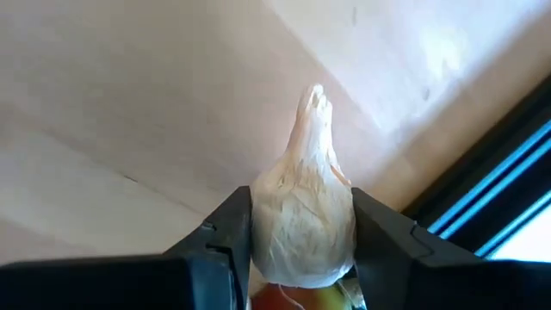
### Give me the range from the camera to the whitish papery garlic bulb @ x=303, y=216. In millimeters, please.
84 mm

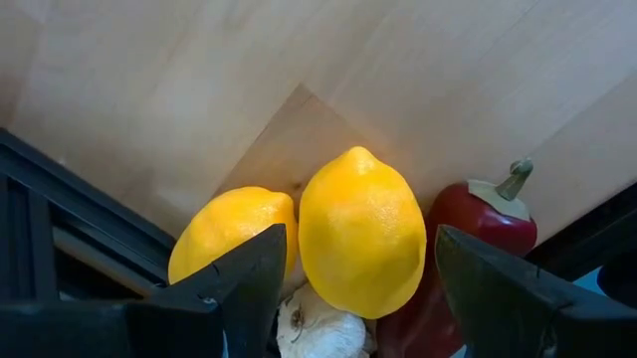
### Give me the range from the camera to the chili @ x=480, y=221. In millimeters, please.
124 mm

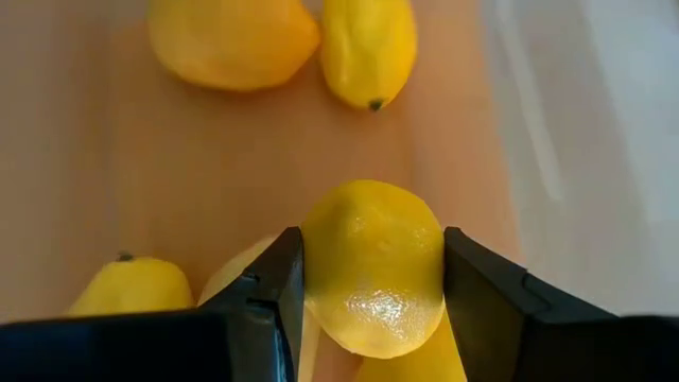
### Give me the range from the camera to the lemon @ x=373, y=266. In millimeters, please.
93 mm

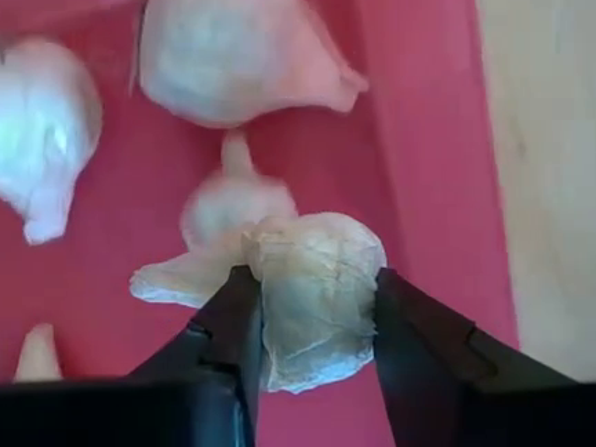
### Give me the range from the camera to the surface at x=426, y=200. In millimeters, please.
159 mm

